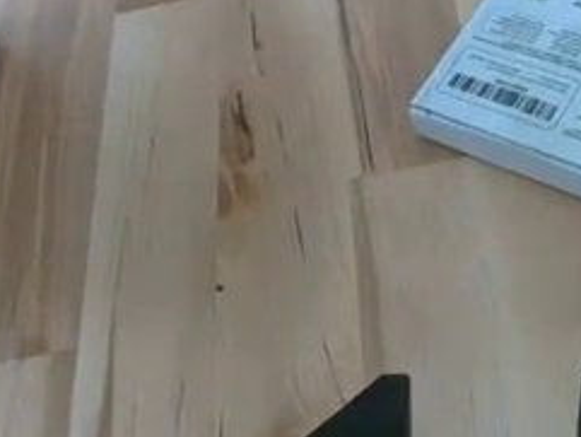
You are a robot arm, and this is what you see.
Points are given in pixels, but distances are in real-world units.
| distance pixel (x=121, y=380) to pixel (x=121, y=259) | 43 millimeters |
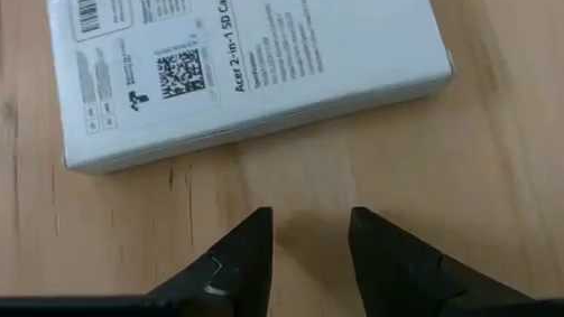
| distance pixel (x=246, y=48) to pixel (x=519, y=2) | 89 millimeters |
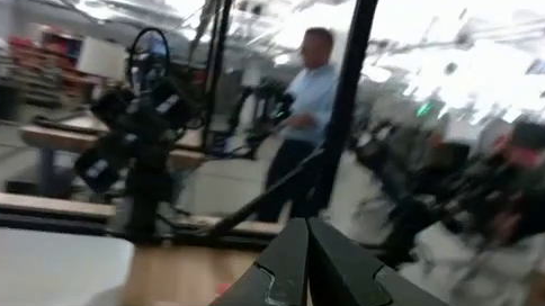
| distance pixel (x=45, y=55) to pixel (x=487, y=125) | 5155 millimeters |
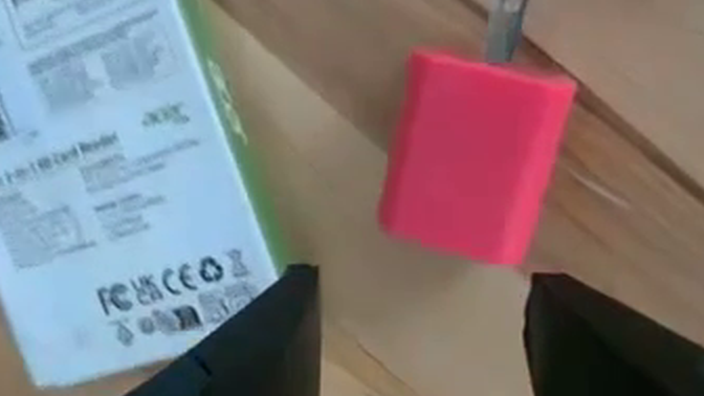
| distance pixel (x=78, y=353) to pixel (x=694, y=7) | 173 millimeters |
